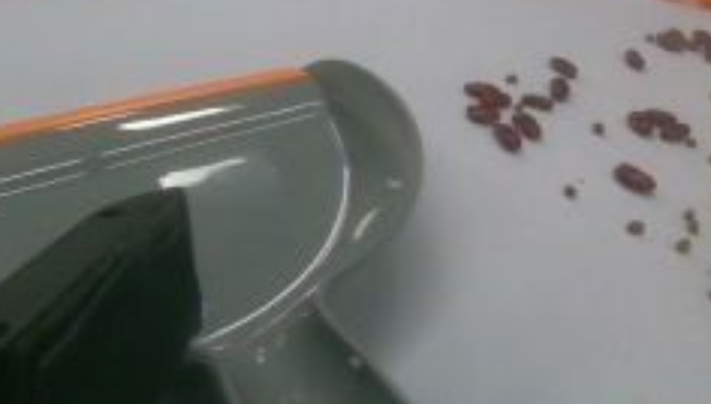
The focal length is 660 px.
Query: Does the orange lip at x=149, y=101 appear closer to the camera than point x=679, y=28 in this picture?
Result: yes
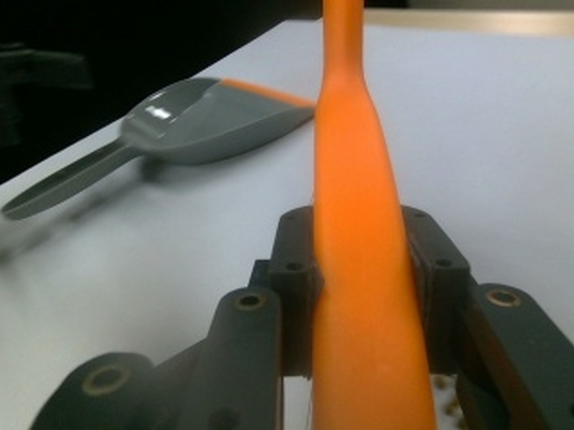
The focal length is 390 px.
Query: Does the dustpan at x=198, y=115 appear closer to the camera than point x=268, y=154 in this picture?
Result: no
